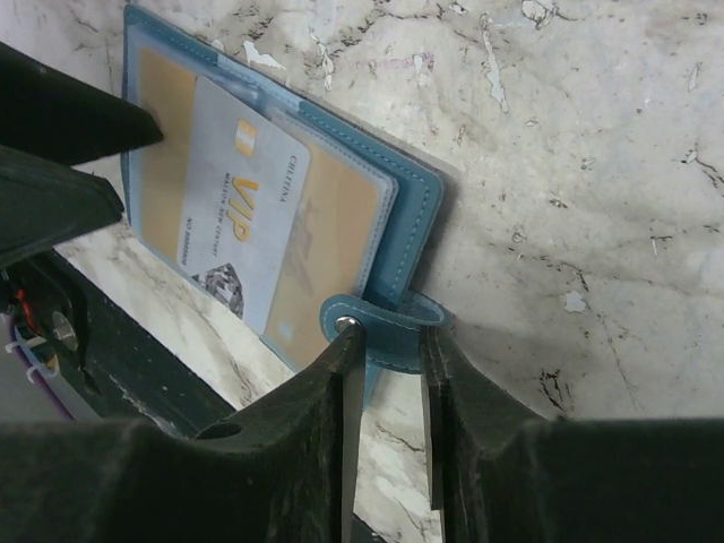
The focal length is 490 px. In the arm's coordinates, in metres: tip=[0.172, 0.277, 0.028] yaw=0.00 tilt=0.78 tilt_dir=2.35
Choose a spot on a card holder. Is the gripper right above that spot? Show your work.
Card holder: pixel (390, 310)
Going straight down, the gripper lands at: (398, 332)
Error right in the picture ≈ -0.008 m
Error up in the picture ≈ 0.003 m
Picture right, in the arm's axes = (cos(yaw), sin(yaw)) = (cos(0.00), sin(0.00)) = (1.000, 0.000)
Picture up, in the arm's axes = (-sin(yaw), cos(yaw)) = (0.000, 1.000)
Move = error right · picture right + error up · picture up = -0.008 · (1.000, 0.000) + 0.003 · (0.000, 1.000) = (-0.008, 0.003) m
New position = tip + move = (0.172, 0.277) + (-0.008, 0.003) = (0.164, 0.280) m
Distance to move = √((-0.008)² + 0.003²) = 0.009 m
Lined up (within 0.02 m)? 0.009 < 0.02, so yes
